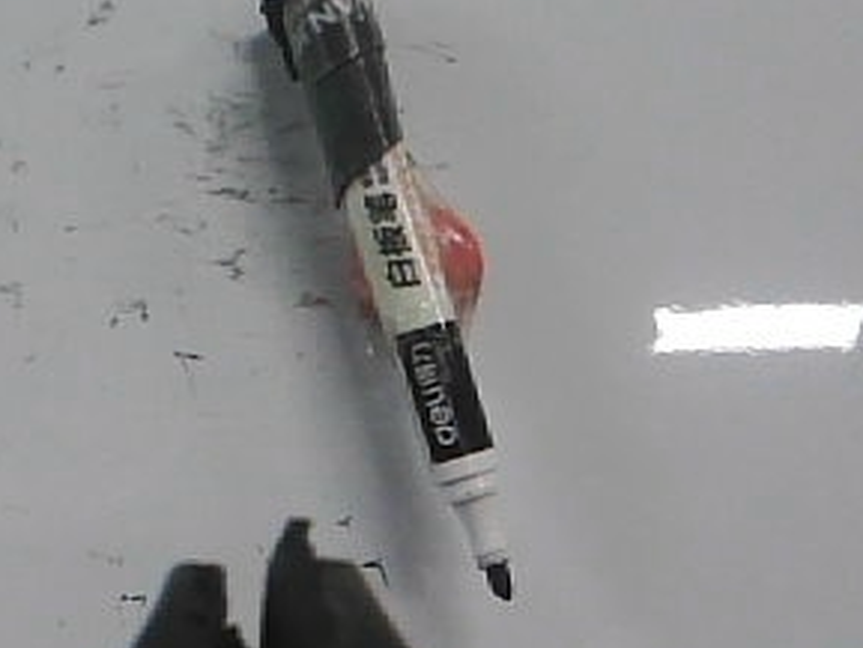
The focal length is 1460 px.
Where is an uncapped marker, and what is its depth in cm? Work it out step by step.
Position in the image: (404, 282)
Edges: (370, 298), (446, 271)
Span in pixels = √((446 − 370)² + (298 − 271)²) = 81 px
Real span ≈ 1.7 cm
Distance from the camera = focal length × real span ÷ span in pixels = 1460 × 1.7 ÷ 81 = 30.6 cm
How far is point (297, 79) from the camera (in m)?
0.32
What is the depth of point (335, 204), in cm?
31.6
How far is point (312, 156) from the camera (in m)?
0.33
